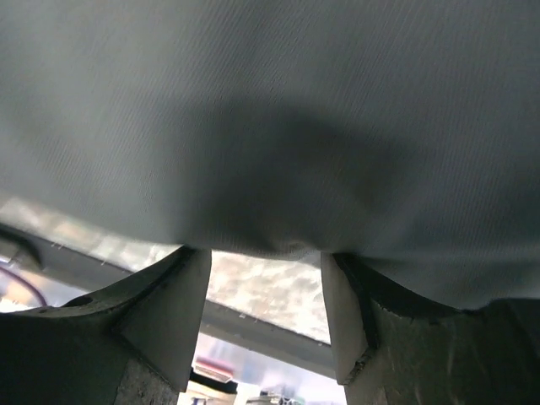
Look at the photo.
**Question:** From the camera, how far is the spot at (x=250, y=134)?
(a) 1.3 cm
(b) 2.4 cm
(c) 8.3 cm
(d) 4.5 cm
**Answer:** (c) 8.3 cm

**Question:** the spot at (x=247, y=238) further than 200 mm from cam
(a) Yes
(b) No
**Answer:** (b) No

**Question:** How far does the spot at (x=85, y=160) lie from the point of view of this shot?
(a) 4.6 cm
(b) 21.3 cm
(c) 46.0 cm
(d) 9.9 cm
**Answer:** (d) 9.9 cm

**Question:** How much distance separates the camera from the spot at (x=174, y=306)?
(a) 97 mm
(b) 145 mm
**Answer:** (a) 97 mm

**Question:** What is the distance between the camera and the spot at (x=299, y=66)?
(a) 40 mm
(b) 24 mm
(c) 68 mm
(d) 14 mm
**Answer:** (c) 68 mm

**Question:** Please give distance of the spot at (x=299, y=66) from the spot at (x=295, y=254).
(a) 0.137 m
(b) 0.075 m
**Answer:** (b) 0.075 m

